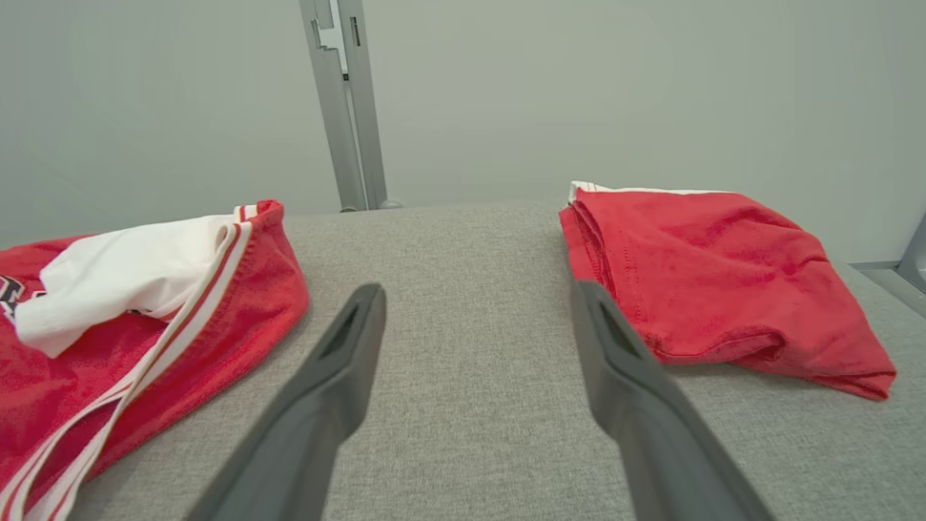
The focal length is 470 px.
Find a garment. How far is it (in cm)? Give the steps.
Pixel: (717, 276)
Opposite edges: (568, 255), (858, 305)
Apparent size = sqrt((858 - 568)^2 + (305 - 255)^2) = 294 px
Physical size ≈ 15.7 cm
Distance = focal length * physical size / apparent size = 470 * 15.7 / 294 = 25.1 cm
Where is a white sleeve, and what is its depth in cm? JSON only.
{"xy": [133, 268], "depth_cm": 24.9}
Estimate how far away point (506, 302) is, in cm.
30.1
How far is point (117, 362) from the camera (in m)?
0.227
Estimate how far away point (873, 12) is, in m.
0.620
